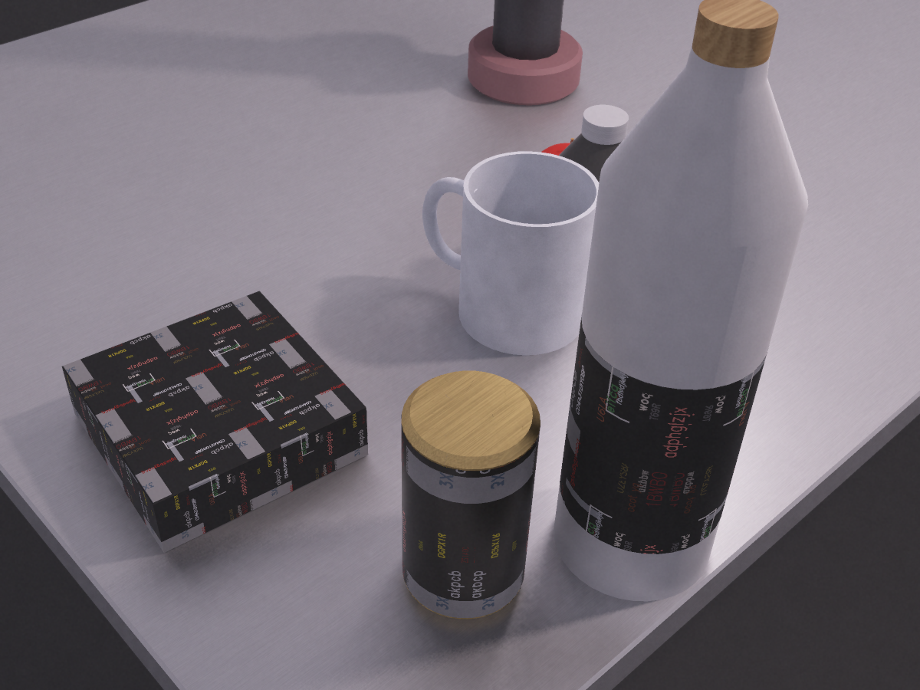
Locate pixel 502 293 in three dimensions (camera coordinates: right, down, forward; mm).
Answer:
(27, -33, 710)

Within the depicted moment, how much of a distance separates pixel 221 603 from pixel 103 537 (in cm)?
8.4

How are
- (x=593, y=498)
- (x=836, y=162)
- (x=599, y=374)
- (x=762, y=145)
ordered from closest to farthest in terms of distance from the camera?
(x=762, y=145), (x=599, y=374), (x=593, y=498), (x=836, y=162)

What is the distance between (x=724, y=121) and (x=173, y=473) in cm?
34.3

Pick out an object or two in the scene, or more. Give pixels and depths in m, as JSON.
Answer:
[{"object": "bottle", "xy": [678, 313], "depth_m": 0.465}, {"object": "can", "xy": [467, 491], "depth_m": 0.511}]

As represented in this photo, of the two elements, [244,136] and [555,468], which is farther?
[244,136]

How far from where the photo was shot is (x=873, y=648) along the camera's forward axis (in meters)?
1.668

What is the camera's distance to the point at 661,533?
0.556m

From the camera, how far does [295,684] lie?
54.9 cm

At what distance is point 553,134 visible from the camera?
95.9cm

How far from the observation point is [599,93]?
1017 mm

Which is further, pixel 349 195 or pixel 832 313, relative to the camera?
pixel 349 195

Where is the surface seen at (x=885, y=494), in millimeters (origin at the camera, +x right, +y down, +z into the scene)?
(728, 255, 1903)

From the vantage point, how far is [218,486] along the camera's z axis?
1.979ft

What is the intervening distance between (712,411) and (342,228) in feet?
1.363

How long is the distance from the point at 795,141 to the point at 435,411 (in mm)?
572

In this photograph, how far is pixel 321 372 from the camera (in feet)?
2.169

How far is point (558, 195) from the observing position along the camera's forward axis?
750mm
